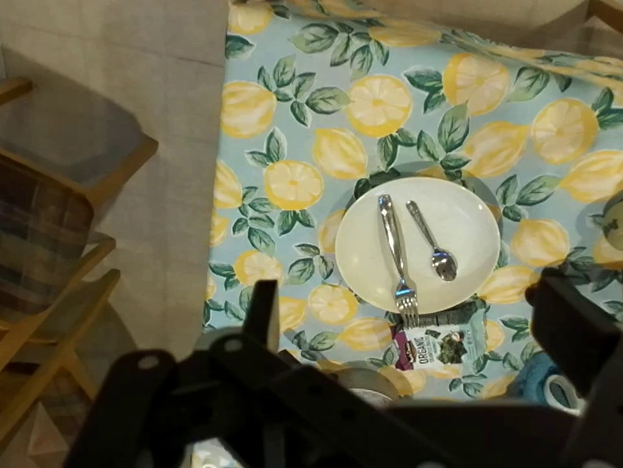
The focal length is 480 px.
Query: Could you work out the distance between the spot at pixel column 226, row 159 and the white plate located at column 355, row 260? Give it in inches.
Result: 8.9
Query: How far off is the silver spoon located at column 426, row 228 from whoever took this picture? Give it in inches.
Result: 25.3
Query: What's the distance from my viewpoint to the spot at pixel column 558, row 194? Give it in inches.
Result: 24.0
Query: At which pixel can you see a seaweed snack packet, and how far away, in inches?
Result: column 437, row 345, 27.7 inches
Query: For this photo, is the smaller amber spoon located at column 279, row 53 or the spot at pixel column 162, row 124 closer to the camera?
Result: Not in the image.
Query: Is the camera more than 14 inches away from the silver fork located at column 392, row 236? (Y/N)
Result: Y.
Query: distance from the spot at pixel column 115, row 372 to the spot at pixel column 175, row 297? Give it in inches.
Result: 66.6
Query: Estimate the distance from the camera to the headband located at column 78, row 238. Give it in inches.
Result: Not in the image.
